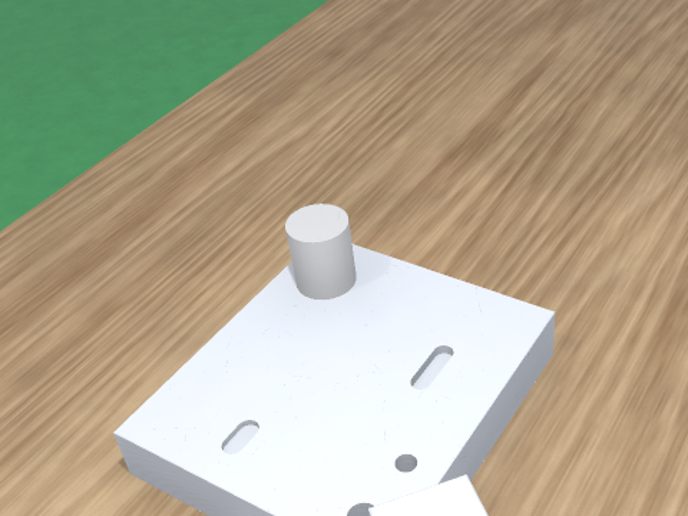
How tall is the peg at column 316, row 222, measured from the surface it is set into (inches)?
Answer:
1.6 inches
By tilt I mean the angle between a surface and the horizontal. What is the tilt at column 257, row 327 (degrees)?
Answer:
0 deg
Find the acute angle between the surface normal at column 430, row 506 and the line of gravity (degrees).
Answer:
0 deg
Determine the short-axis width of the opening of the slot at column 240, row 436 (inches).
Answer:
0.4 inches
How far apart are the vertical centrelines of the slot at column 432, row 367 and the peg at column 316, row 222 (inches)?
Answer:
3.7 inches
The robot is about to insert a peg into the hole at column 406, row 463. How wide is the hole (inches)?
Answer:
0.4 inches
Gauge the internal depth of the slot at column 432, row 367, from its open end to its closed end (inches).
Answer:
0.2 inches
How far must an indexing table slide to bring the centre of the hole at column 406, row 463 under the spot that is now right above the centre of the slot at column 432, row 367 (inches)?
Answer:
2.4 inches
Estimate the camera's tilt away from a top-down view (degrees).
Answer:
51 deg
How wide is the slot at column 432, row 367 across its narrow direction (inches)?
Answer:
0.4 inches
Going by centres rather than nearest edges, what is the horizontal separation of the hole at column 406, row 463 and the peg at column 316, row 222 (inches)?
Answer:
5.5 inches
